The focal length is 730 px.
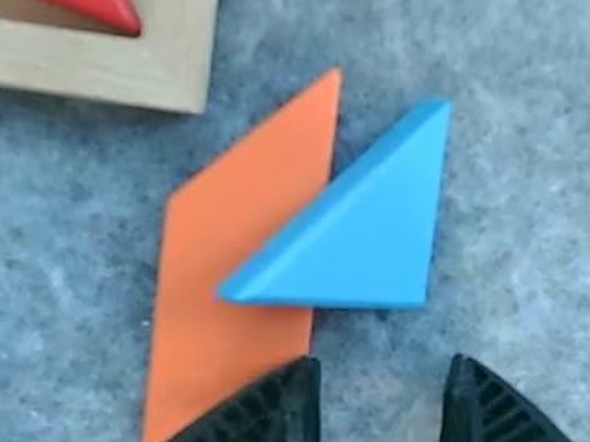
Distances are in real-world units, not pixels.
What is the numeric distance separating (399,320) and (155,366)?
0.041 meters

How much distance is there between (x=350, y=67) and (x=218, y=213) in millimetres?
33

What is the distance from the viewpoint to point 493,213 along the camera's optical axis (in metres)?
0.123

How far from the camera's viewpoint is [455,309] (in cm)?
12.4

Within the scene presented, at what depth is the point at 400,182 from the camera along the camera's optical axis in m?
0.112

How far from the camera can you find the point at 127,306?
0.417 feet

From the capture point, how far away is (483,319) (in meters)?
0.124

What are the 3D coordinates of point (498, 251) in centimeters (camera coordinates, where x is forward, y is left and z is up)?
(12.3, -3.5, -0.5)

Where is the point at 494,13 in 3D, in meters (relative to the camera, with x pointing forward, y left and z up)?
(0.120, -0.033, 0.034)

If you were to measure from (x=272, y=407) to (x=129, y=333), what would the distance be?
0.033 m

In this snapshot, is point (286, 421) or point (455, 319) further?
point (455, 319)

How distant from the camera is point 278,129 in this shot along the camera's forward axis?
0.381 ft

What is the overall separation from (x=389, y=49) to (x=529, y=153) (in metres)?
0.029

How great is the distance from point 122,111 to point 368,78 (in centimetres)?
4.1

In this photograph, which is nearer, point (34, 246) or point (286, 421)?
point (286, 421)

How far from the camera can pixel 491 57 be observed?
0.121 meters

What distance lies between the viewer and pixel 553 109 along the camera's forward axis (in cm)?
12.1

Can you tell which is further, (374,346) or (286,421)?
(374,346)

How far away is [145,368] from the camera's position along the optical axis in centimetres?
12.8

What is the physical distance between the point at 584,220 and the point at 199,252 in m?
0.065

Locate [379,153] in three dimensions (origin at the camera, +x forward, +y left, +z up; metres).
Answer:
(0.113, -0.013, 0.011)
